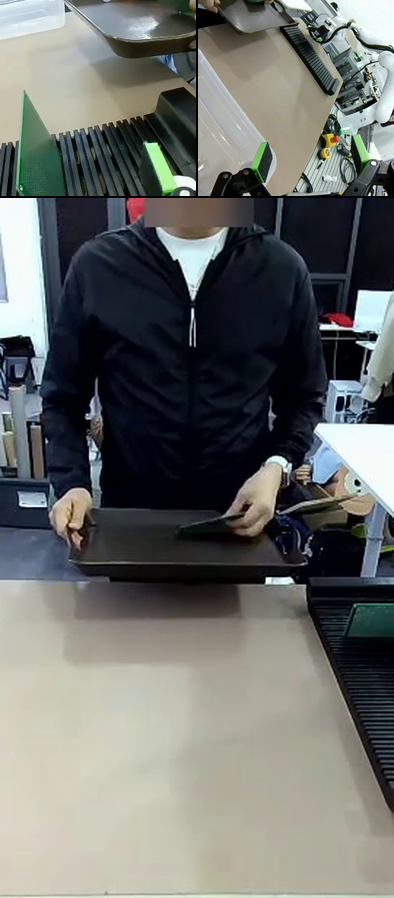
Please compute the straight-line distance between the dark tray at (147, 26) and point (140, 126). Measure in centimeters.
Roughly 20.7 centimeters in a straight line.
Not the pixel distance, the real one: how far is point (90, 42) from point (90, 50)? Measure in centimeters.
5.2 centimeters or so.
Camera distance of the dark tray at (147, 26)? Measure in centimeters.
Somewhere near 44.2 centimeters.
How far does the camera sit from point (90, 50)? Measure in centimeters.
57.7 centimeters or so.
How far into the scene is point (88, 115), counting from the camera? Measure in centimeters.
I'd say 34.1 centimeters.
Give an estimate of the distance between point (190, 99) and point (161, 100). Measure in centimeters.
3.1 centimeters or so.
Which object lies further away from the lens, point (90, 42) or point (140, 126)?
Point (90, 42) is more distant.
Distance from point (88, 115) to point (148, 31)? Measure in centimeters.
About 16.7 centimeters, straight-line.
